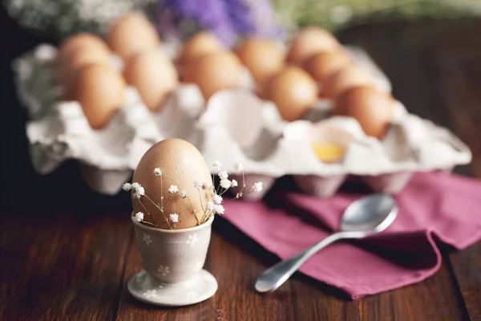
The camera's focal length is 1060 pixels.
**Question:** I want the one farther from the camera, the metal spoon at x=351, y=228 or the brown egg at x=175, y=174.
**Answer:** Seen from the camera, of the metal spoon at x=351, y=228 and the brown egg at x=175, y=174 the further one is the metal spoon.

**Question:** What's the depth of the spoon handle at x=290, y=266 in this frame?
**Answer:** The z-distance from the camera to the spoon handle at x=290, y=266 is 62.2 cm.

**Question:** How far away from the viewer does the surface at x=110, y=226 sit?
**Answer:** From the viewpoint of this photo, the surface at x=110, y=226 is 69.1 cm away.

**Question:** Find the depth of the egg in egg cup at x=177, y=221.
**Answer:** The photo places the egg in egg cup at x=177, y=221 at a depth of 57.0 cm.

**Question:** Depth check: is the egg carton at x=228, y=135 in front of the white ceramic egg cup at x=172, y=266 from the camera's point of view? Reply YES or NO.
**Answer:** NO

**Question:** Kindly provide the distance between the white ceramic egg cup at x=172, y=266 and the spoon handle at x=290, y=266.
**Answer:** The spoon handle at x=290, y=266 lies at a distance from the white ceramic egg cup at x=172, y=266 of about 7.5 cm.

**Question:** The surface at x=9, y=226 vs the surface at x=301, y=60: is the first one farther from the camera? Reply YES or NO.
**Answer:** NO

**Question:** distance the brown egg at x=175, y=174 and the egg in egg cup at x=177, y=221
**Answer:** Between the brown egg at x=175, y=174 and the egg in egg cup at x=177, y=221, the distance is 2.5 cm.

